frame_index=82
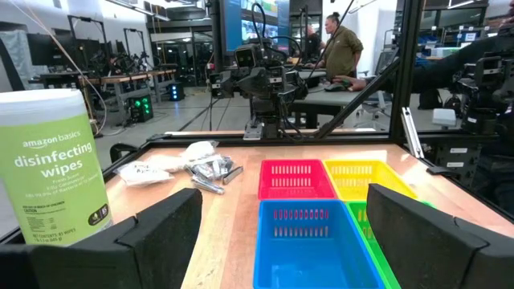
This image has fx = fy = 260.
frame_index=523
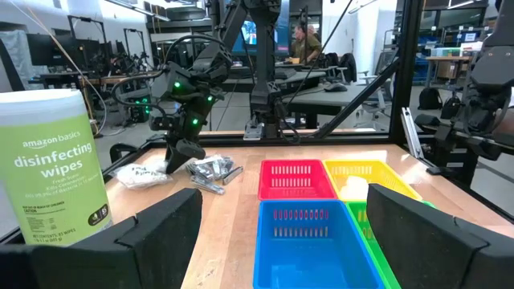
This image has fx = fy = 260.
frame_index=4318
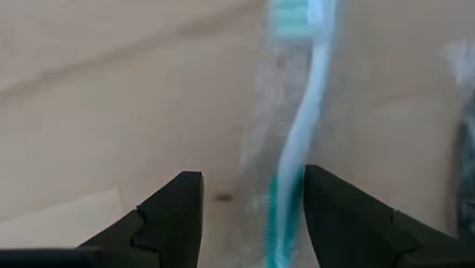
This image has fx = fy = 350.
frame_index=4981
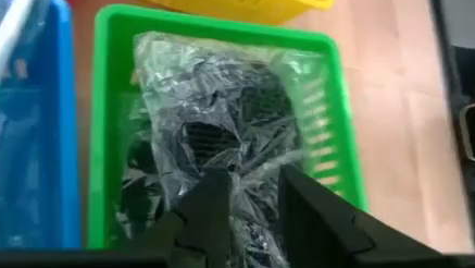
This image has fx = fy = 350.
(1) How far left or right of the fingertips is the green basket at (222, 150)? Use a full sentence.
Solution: For the fingers to line up with the green basket at (222, 150), the hand should shift 0.01 metres left.
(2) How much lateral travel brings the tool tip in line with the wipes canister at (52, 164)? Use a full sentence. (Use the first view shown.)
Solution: The side-to-side move that centers the gripper on the wipes canister at (52, 164) is 0.27 metres left.
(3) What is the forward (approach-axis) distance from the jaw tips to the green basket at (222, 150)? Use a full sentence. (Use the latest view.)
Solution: The green basket at (222, 150) lies ahead of the gripper tips, along the gripper axis, by 0.04 metres.
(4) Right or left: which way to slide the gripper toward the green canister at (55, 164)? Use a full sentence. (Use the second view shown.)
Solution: Relative to my fingers, the green canister at (55, 164) is on my left.
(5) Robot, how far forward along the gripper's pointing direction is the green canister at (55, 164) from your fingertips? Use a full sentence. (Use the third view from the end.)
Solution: The approach depth from the fingertips to the green canister at (55, 164) is about 0.20 metres.
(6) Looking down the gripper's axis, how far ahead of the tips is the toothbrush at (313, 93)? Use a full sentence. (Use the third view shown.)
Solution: Along the tool axis, the toothbrush at (313, 93) sits beyond the tool tip by 0.02 metres.
